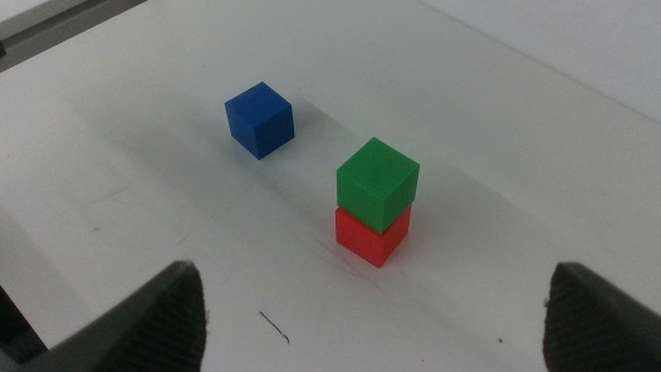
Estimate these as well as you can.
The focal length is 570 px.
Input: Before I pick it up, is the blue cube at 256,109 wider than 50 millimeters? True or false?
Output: True
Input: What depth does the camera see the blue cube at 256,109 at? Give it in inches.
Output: 22.9 inches
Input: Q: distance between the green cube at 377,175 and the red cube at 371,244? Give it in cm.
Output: 7.2 centimeters
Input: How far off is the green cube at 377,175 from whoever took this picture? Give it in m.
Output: 0.463 meters
